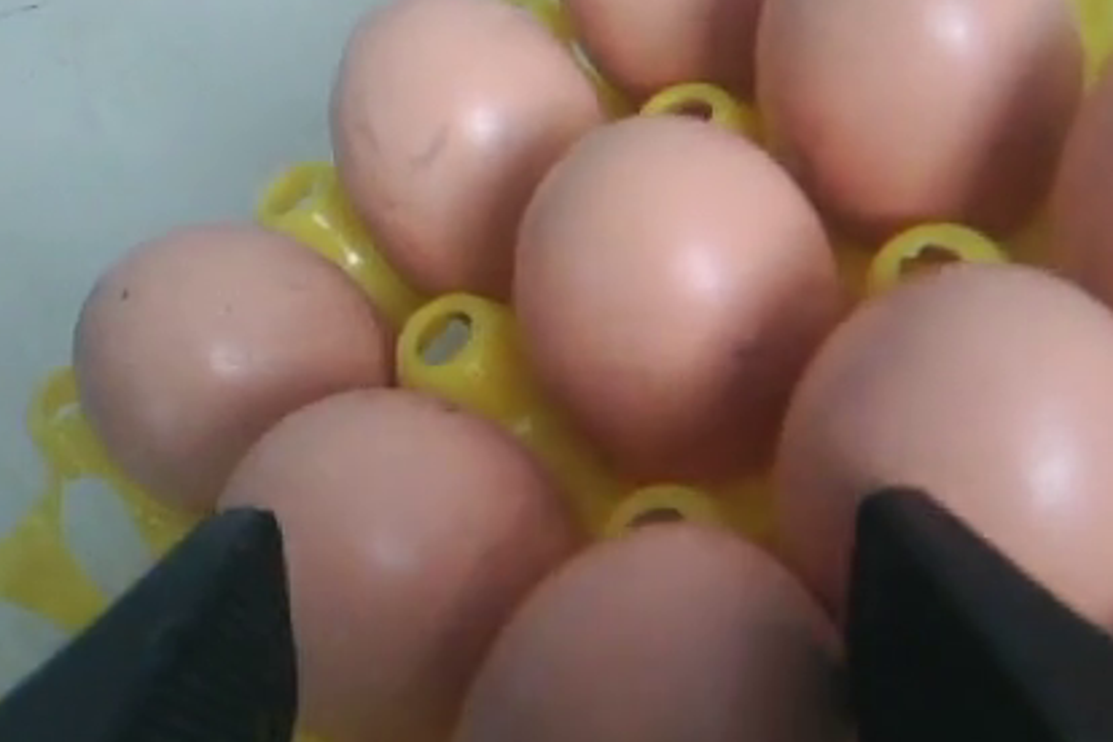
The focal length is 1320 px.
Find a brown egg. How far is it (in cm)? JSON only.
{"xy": [920, 52], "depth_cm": 15.8}
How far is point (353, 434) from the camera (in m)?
0.149
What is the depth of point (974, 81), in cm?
15.8
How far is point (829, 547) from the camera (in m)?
0.125
